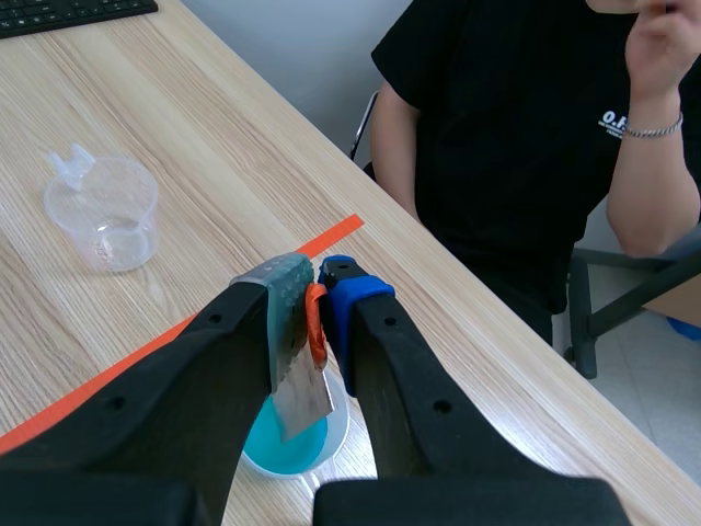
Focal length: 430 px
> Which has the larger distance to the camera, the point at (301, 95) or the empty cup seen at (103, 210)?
It would be the point at (301, 95).
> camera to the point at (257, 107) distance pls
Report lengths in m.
About 0.622 m from the camera.
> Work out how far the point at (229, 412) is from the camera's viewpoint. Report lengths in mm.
I'd say 88 mm.
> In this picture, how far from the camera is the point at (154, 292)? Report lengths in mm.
Estimated at 444 mm.
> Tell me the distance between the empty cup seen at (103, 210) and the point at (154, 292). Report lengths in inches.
It's about 4.3 in.
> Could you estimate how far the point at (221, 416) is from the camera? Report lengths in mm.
Close to 84 mm.
